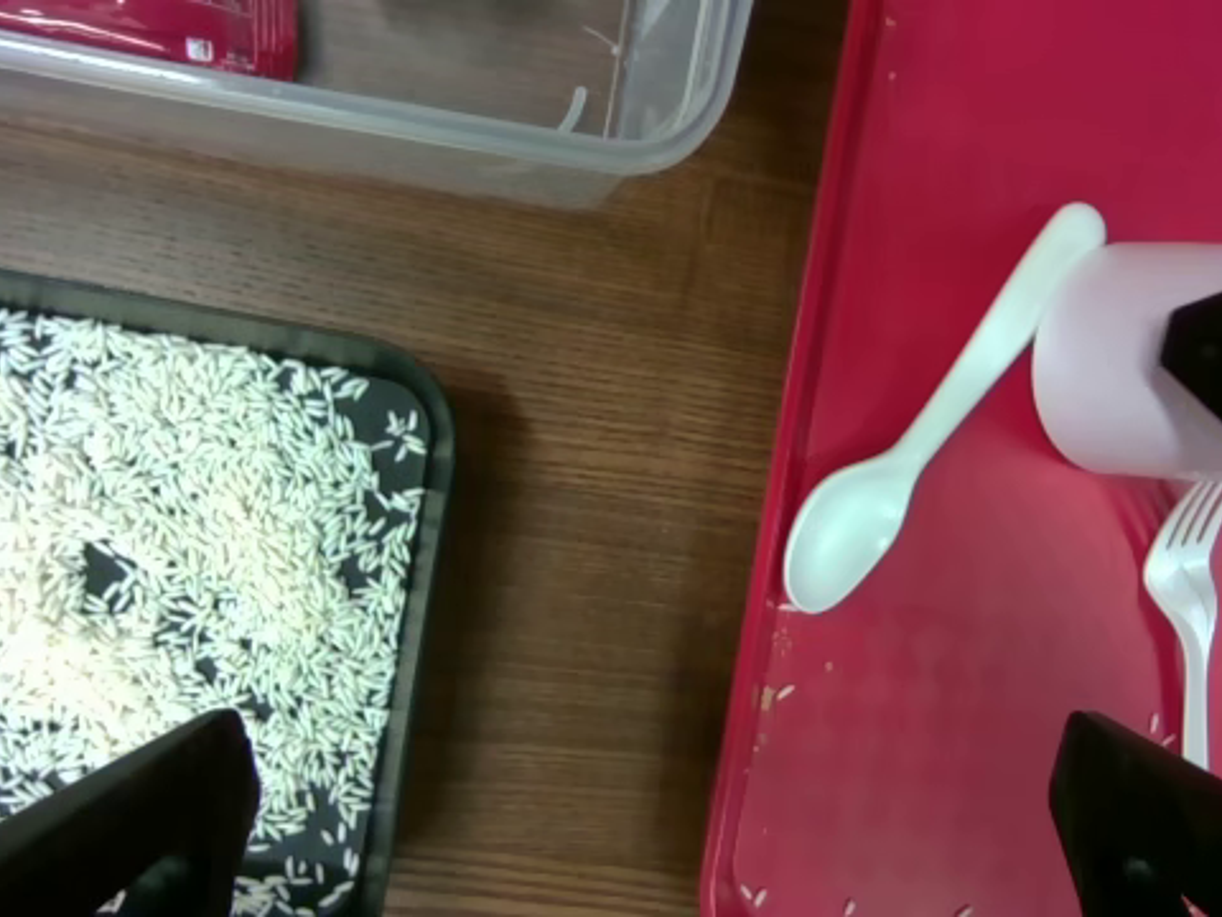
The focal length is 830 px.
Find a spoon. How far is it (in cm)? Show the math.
Pixel: (849, 520)
Endpoints: (790, 595), (1096, 213)
Size in pixels = sqrt((1096 - 790)**2 + (595 - 213)**2) = 489 px
Physical size ~ 15.7 cm
Distance = focal length * physical size / size in pixels = 830 * 15.7 / 489 = 26.6 cm
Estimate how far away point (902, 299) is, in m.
0.26
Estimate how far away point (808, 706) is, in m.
0.27
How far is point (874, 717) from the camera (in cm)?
27.6
